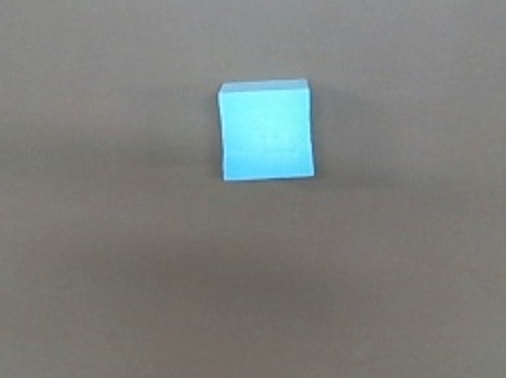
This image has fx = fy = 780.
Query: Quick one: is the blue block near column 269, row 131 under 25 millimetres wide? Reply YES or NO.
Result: NO
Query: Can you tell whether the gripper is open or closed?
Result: No, the gripper's fingers aren't visible in the photo, so it's not possible to tell.
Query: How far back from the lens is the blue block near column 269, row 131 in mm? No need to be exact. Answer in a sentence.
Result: Judging by eye, the blue block near column 269, row 131 is 521 millimetres from the camera.
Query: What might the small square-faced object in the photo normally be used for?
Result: It looks like a simple block, which is normally used for stacking or building.
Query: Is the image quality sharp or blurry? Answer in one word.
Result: Blurry
